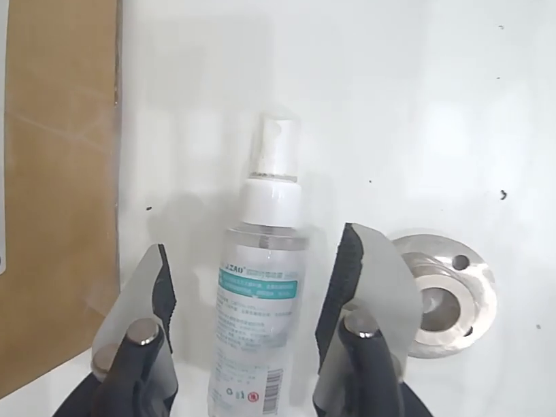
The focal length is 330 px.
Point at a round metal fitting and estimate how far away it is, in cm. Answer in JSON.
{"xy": [454, 282], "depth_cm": 12.3}
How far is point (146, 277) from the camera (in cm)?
10.5
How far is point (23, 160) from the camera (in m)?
0.128
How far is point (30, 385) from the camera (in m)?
0.235
